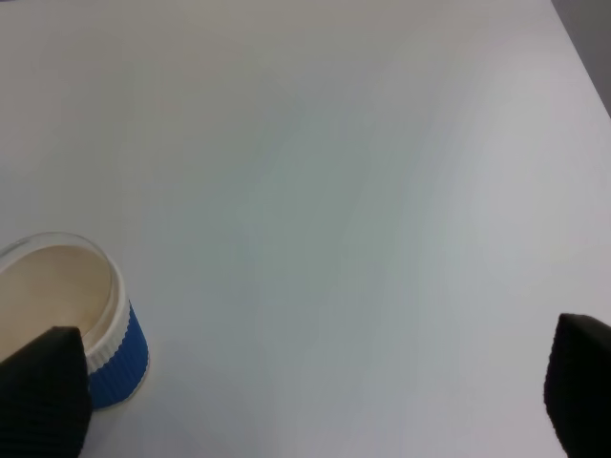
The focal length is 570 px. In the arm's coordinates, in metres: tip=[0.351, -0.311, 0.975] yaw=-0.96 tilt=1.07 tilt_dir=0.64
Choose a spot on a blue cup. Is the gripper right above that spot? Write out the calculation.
Blue cup: pixel (122, 366)
Going straight down, the gripper lands: below the image
Error right in the image ≈ -0.110 m
Error up in the image ≈ 0.090 m
Image right, in the arm's axes = (cos(yaw), sin(yaw)) = (cos(-0.96), sin(-0.96)) = (0.574, -0.819)
Image up, in the arm's axes = (-sin(yaw), cos(yaw)) = (0.819, 0.574)
Move = error right × image right + error up × image up = -0.110 × (0.574, -0.819) + 0.090 × (0.819, 0.574) = (0.011, 0.142) m
Target = tip + move = (0.351, -0.311) + (0.011, 0.142) = (0.362, -0.169) m
Distance to move = √(0.011² + 0.142²) = 0.142 m
Lined up (within 0.02 m)? 0.142 ≥ 0.02, so no
